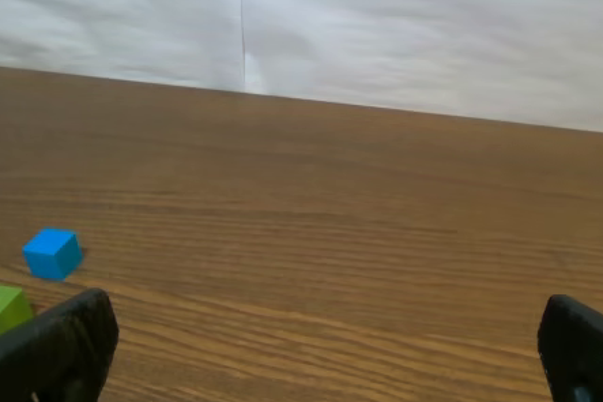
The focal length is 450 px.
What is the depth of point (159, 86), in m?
0.669
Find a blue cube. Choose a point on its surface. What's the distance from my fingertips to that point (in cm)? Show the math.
Where the fingertips would meet: at (325, 316), depth: about 9.9 cm
Blue cube: at (52, 254), depth: about 32.0 cm
Ahead = object depth - fingertip depth = 32.0 - 9.9 = 22.1 cm
Right of the fingertips: about -19.7 cm
Down from the fingertips: about 2.4 cm
Straight-line distance = sqrt(ahead^2 + right^2 + down^2) = sqrt(22.1^2 + (-19.7)^2 + 2.4^2) = 29.7 cm
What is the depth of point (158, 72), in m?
0.671
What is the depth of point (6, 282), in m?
0.329
